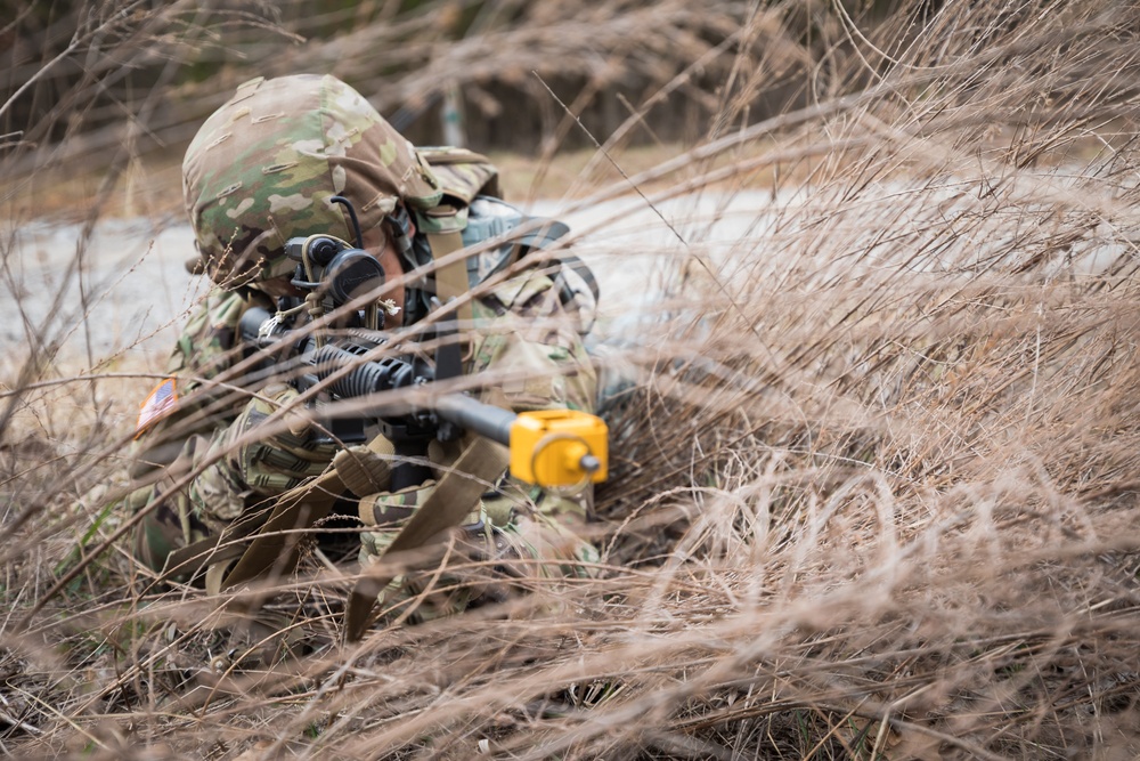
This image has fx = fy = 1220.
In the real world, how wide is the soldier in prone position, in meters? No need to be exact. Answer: 0.6
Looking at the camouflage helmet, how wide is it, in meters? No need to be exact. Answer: 0.3
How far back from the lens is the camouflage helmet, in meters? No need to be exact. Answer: 1.4
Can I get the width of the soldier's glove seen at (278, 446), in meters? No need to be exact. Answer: 0.1
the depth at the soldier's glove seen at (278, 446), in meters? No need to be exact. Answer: 1.4
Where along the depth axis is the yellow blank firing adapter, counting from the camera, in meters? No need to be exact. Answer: 0.9
